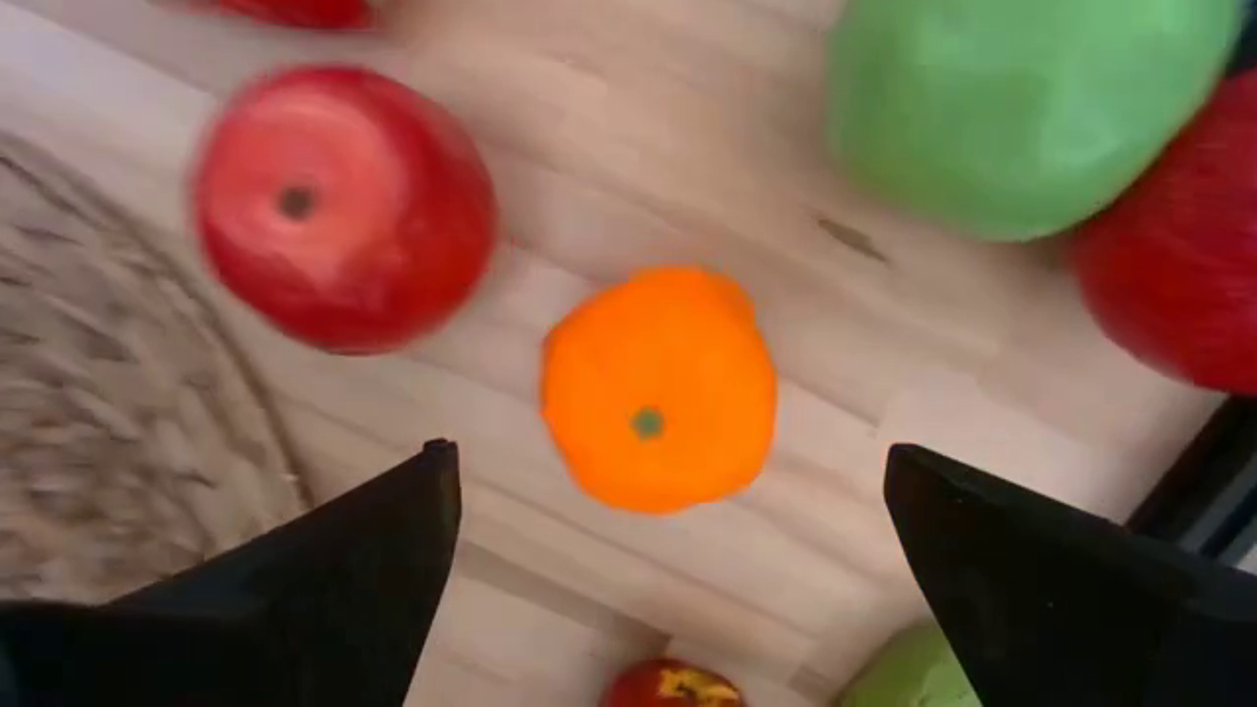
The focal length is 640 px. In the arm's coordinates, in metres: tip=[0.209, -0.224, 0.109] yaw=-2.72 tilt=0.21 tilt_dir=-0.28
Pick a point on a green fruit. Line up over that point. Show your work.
Green fruit: pixel (1032, 99)
Where the gripper would land: (699, 381)
Offset right in the image: about 0.064 m
Offset up in the image: about 0.064 m
Image right, in the arm's axes = (cos(yaw), sin(yaw)) = (cos(-2.72), sin(-2.72)) = (-0.912, -0.409)
Image up, in the arm's axes = (-sin(yaw), cos(yaw)) = (0.409, -0.912)
Move = offset right * image right + offset up * image up = 0.064 * (-0.912, -0.409) + 0.064 * (0.409, -0.912) = (-0.032, -0.085) m
New position = tip + move = (0.209, -0.224) + (-0.032, -0.085) = (0.177, -0.309) m
Distance to move = sqrt((-0.032)^2 + (-0.085)^2) = 0.091 m
Lined up before the move (within 0.02 m)? 0.091 >= 0.02, so no
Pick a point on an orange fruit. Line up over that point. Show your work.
Orange fruit: pixel (658, 389)
Where the gripper would land: (699, 381)
Offset right in the image: about -0.011 m
Offset up in the image: about -0.003 m
Image right, in the arm's axes = (cos(yaw), sin(yaw)) = (cos(-2.72), sin(-2.72)) = (-0.912, -0.409)
Image up, in the arm's axes = (-sin(yaw), cos(yaw)) = (0.409, -0.912)
Move = offset right * image right + offset up * image up = -0.011 * (-0.912, -0.409) + (-0.003) * (0.409, -0.912) = (0.009, 0.007) m
New position = tip + move = (0.209, -0.224) + (0.009, 0.007) = (0.218, -0.217) m
Distance to move = sqrt(0.009^2 + 0.007^2) = 0.011 m
Lined up before the move (within 0.02 m)? 0.011 < 0.02, so yes
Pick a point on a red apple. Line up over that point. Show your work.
Red apple: pixel (346, 207)
Where the gripper would land: (699, 381)
Offset right in the image: about -0.085 m
Offset up in the image: about 0.043 m
Image right, in the arm's axes = (cos(yaw), sin(yaw)) = (cos(-2.72), sin(-2.72)) = (-0.912, -0.409)
Image up, in the arm's axes = (-sin(yaw), cos(yaw)) = (0.409, -0.912)
Move = offset right * image right + offset up * image up = -0.085 * (-0.912, -0.409) + 0.043 * (0.409, -0.912) = (0.095, -0.004) m
New position = tip + move = (0.209, -0.224) + (0.095, -0.004) = (0.304, -0.228) m
Distance to move = sqrt(0.095^2 + (-0.004)^2) = 0.095 m
Lined up before the move (within 0.02 m)? 0.095 >= 0.02, so no
